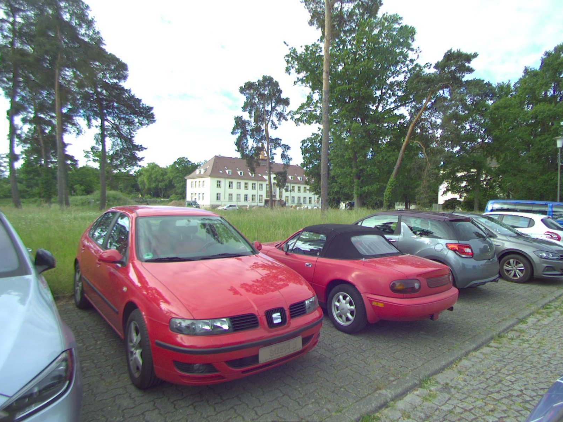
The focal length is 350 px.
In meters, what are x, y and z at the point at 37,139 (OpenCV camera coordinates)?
(-31.29, -8.93, 45.34)

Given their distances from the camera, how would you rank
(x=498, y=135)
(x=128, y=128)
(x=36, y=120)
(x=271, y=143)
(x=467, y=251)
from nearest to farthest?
(x=467, y=251) → (x=36, y=120) → (x=128, y=128) → (x=498, y=135) → (x=271, y=143)

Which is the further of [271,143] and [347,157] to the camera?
[271,143]

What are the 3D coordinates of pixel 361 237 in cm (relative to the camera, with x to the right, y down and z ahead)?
(111, 35, 482)

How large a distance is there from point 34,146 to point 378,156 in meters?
44.6

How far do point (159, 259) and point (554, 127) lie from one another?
62.4m

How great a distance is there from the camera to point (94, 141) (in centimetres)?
3953

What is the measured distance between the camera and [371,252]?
5.17m

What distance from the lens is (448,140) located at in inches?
1651

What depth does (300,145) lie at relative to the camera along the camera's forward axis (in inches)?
3004

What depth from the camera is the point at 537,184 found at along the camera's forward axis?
47.4m

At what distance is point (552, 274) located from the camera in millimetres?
7224

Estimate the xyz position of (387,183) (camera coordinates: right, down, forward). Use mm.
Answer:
(13528, -3397, 44257)

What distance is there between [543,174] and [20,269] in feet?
211

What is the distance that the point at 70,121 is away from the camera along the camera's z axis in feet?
140

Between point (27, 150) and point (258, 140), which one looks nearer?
point (27, 150)

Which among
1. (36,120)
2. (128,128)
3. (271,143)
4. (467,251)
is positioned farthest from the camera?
(271,143)

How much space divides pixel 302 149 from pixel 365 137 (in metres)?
33.0

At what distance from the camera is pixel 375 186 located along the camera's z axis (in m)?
45.0

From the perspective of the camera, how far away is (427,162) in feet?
138

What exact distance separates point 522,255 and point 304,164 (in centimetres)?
6915

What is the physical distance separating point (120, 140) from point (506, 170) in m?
52.4

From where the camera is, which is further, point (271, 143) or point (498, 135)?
point (271, 143)
